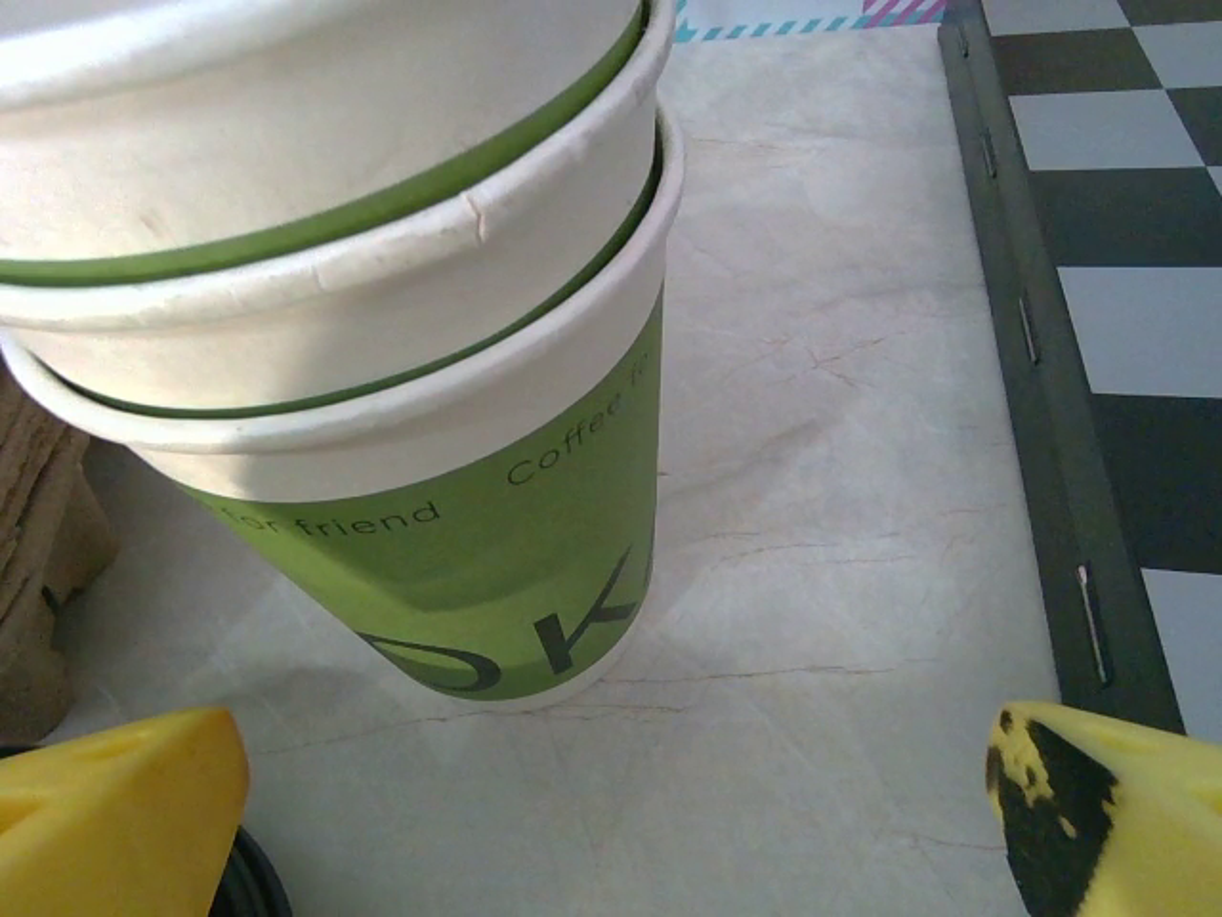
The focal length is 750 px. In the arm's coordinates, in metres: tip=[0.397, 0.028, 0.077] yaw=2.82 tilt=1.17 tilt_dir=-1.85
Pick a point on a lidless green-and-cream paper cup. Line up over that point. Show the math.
Lidless green-and-cream paper cup: pixel (464, 511)
Going straight down, the gripper lands at: (651, 869)
Offset right in the picture ≈ -0.015 m
Offset up in the picture ≈ 0.021 m
Picture right, in the arm's axes = (cos(yaw), sin(yaw)) = (cos(2.82), sin(2.82)) = (-0.949, 0.316)
Picture up, in the arm's axes = (-sin(yaw), cos(yaw)) = (-0.316, -0.949)
Move = offset right × picture right + offset up × picture up = -0.015 × (-0.949, 0.316) + 0.021 × (-0.316, -0.949) = (0.008, -0.025) m
Target = tip + move = (0.397, 0.028) + (0.008, -0.025) = (0.405, 0.003) m
Distance to move = √(0.008² + (-0.025)²) = 0.026 m
Lined up already (within 0.02 m)? 0.026 ≥ 0.02, so no
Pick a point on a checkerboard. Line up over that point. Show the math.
Checkerboard: pixel (1110, 81)
Going straight down, the gripper lands at: (651, 869)
Offset right in the picture ≈ 0.145 m
Offset up in the picture ≈ 0.190 m
Picture right, in the arm's axes = (cos(yaw), sin(yaw)) = (cos(2.82), sin(2.82)) = (-0.949, 0.316)
Picture up, in the arm's axes = (-sin(yaw), cos(yaw)) = (-0.316, -0.949)
Move = offset right × picture right + offset up × picture up = 0.145 × (-0.949, 0.316) + 0.190 × (-0.316, -0.949) = (-0.198, -0.134) m
Target = tip + move = (0.397, 0.028) + (-0.198, -0.134) = (0.199, -0.106) m
Distance to move = √((-0.198)² + (-0.134)²) = 0.239 m
Lined up already (within 0.02 m)? 0.239 ≥ 0.02, so no
